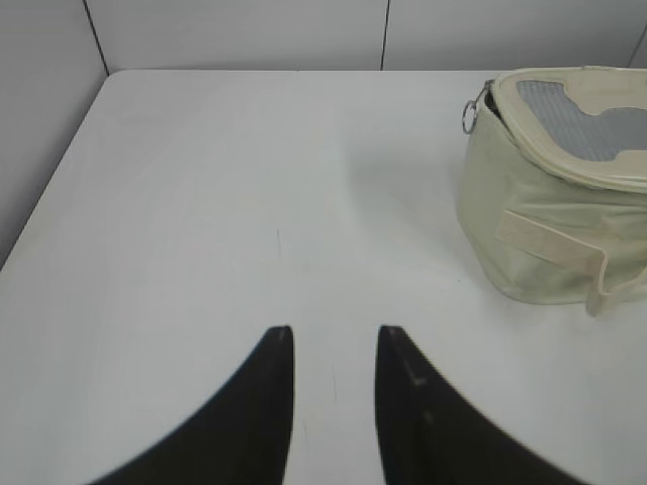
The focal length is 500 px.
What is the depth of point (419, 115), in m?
0.601
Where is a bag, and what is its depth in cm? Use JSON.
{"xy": [546, 223], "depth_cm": 33.7}
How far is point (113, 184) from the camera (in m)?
0.501
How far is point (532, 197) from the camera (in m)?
0.324
